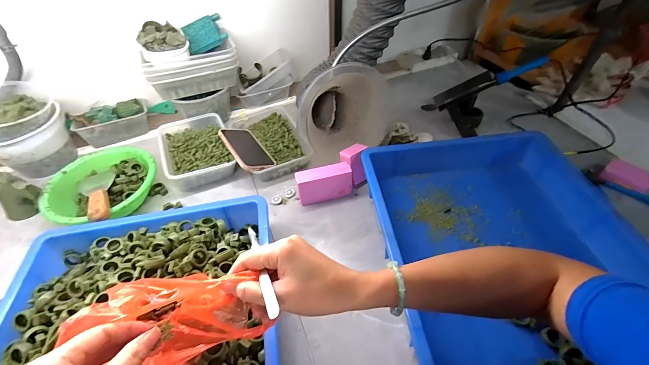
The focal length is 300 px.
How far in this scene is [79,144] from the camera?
763 mm

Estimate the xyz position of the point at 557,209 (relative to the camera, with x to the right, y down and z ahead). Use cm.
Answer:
(42.6, 4.9, 55.9)

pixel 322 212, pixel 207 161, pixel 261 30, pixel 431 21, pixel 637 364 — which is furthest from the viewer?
pixel 431 21

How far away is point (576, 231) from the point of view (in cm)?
53.4

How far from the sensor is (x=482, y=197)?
0.59m

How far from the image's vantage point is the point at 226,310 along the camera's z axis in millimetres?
304

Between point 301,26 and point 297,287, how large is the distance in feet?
2.74

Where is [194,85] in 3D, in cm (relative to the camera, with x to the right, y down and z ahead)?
(-32.4, -24.1, 75.9)

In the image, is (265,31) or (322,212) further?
(265,31)

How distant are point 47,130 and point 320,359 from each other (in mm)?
732

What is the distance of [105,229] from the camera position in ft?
1.69

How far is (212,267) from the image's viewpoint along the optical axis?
1.392 ft

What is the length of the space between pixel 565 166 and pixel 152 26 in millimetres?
904

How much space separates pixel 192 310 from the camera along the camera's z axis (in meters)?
0.32

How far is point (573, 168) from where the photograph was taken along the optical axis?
0.56 meters

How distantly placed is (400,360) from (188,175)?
0.52 meters

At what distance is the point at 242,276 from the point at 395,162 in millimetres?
429

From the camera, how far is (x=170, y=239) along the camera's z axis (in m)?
0.47

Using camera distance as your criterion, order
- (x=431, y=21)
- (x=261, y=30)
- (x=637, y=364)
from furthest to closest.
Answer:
1. (x=431, y=21)
2. (x=261, y=30)
3. (x=637, y=364)

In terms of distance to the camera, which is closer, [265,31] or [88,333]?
[88,333]

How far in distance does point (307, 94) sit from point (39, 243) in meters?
0.51

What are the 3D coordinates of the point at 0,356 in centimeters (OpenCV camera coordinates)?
(-41.3, 22.2, 38.9)
